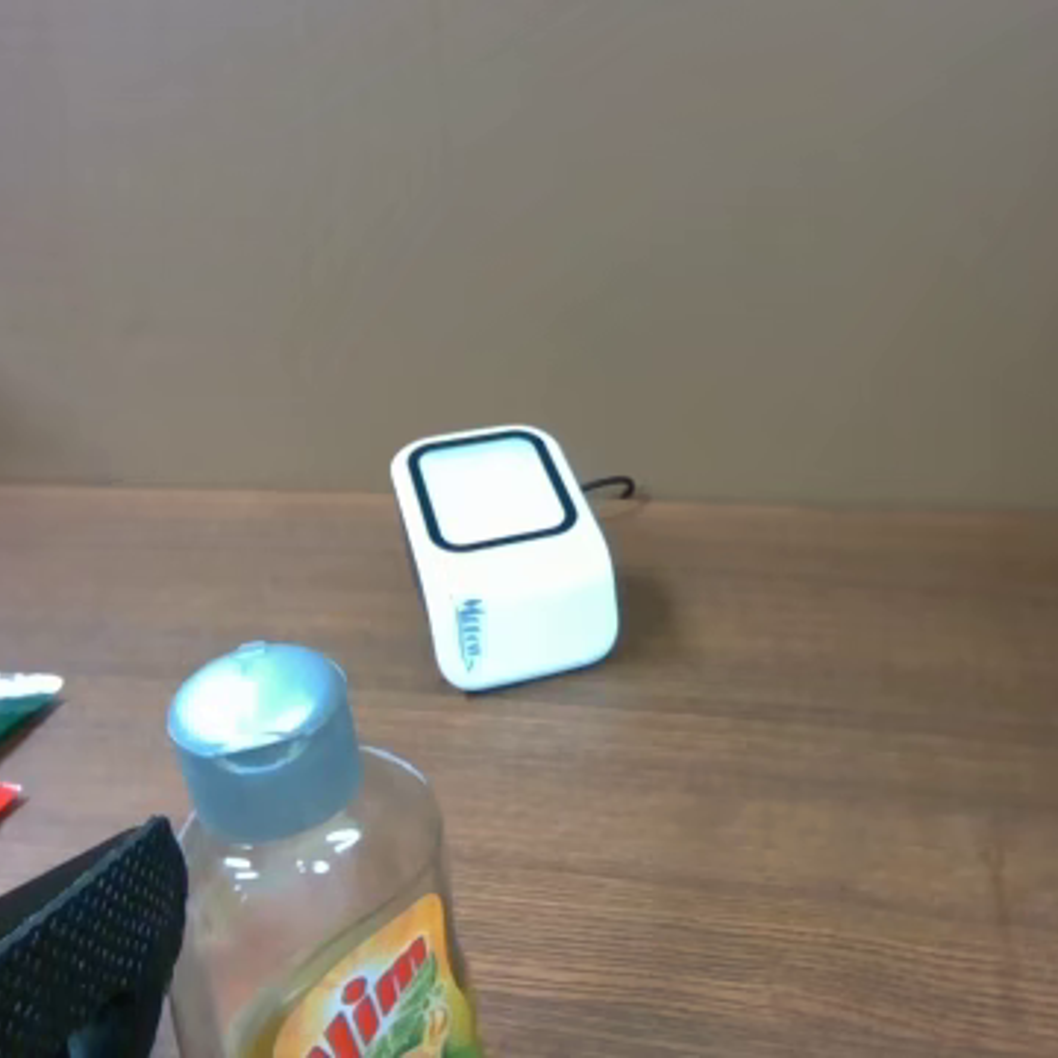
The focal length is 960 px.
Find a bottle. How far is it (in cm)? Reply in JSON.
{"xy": [315, 880], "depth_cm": 17.8}
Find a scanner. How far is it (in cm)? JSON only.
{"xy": [498, 553], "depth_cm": 44.9}
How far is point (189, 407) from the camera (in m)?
0.670
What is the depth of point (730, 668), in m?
0.463
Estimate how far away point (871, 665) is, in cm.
46.0
